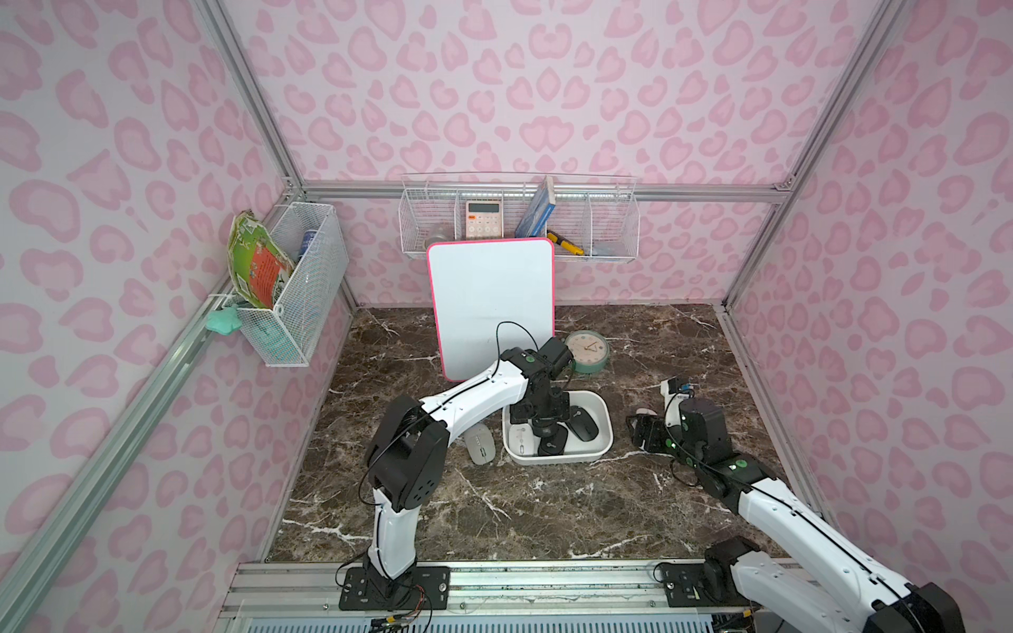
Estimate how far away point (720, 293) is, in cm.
125.5
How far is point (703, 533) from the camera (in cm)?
81.3
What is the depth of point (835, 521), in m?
0.869
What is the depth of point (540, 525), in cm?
82.5
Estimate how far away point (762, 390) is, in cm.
106.6
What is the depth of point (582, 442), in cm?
93.0
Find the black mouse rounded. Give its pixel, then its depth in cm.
(581, 423), 94.8 cm
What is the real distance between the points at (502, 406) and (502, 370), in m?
0.057
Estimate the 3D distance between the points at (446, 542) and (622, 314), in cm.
78.7
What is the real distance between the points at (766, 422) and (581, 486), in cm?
50.9
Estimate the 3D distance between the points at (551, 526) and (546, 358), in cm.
36.8
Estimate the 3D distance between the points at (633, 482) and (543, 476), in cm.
20.1
